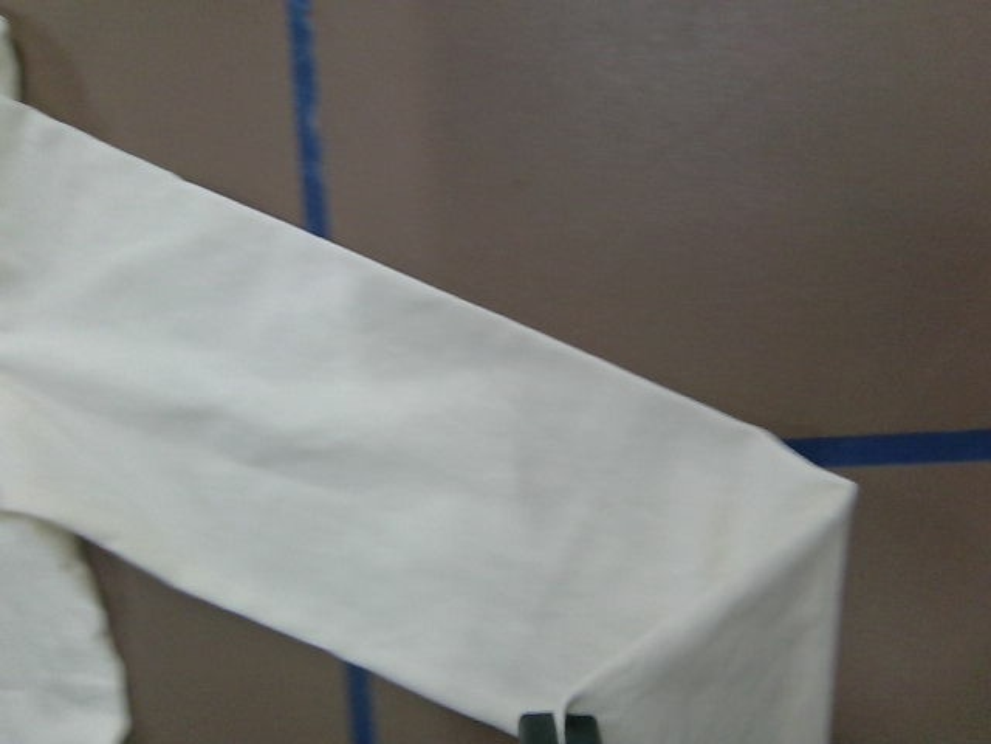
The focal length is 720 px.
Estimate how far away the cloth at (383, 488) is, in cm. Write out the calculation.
True span ≈ 13.9 cm
Endpoints: (315, 644), (465, 302)
Span in pixels = √((465 - 315)² + (644 - 302)²) = 373 px
Depth = focal length × true span / span in pixels = 720 × 13.9 / 373 = 26.8 cm
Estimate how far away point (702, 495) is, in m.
0.234
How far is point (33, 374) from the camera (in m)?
0.296
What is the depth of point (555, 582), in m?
0.247
